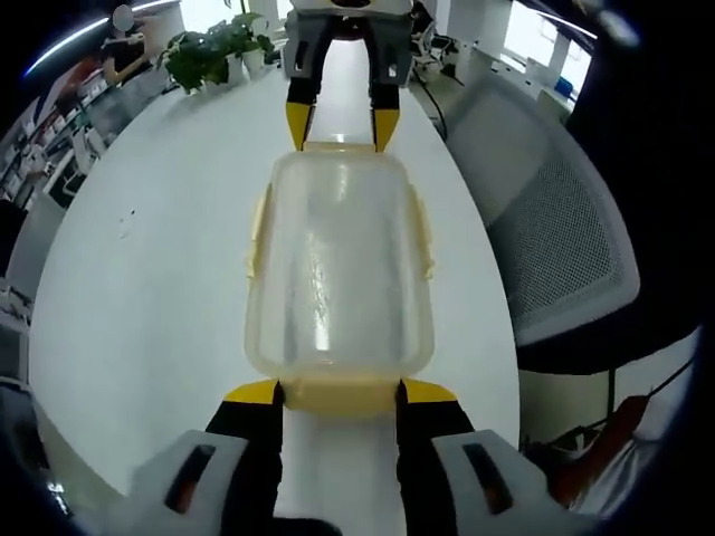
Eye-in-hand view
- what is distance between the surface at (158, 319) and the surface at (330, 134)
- 39.2 cm
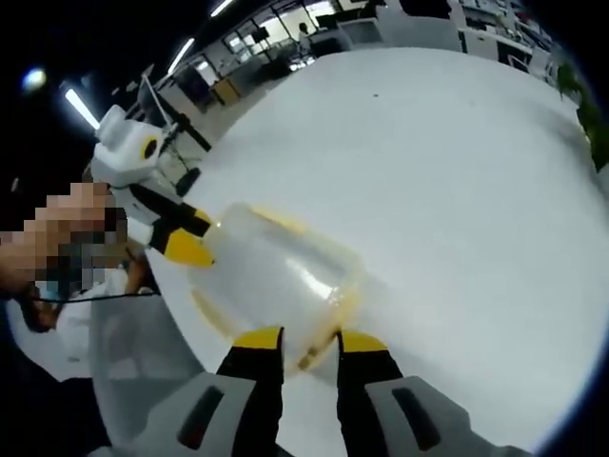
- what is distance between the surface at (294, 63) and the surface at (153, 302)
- 492.9 cm
